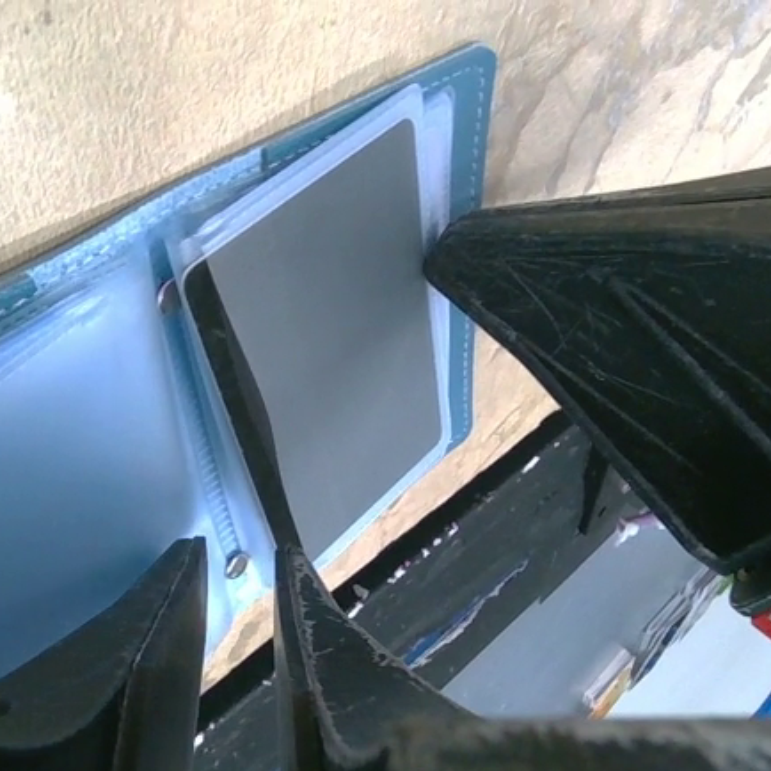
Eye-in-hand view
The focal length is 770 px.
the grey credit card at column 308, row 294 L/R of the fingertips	Right.
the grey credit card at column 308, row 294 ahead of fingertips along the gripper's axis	0.030 m.
